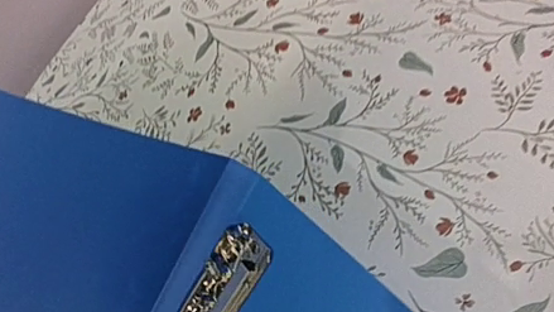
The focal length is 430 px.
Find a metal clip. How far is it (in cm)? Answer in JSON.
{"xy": [202, 305], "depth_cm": 28.8}
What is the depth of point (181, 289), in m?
0.30
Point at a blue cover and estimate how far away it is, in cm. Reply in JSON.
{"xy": [20, 226], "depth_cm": 20.2}
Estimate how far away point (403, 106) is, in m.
0.29
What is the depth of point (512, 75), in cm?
25.6
